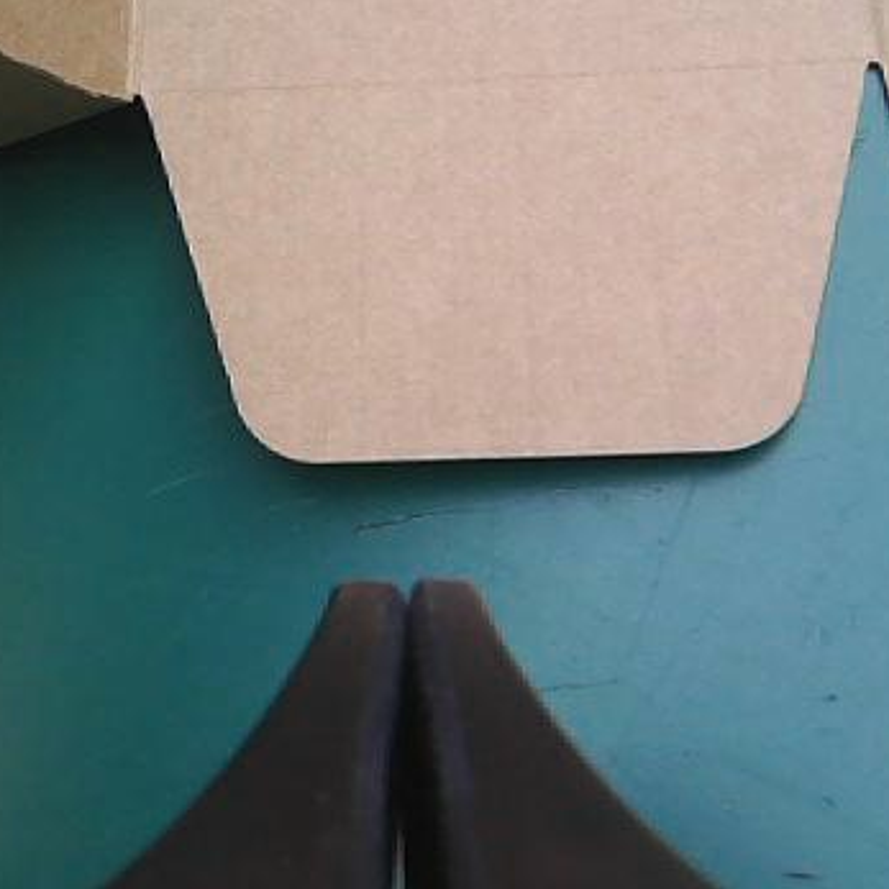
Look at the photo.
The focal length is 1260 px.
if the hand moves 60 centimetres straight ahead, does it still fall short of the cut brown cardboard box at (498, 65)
no
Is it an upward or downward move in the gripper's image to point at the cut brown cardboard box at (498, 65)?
up
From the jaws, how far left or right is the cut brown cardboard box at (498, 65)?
right by 2.6 centimetres
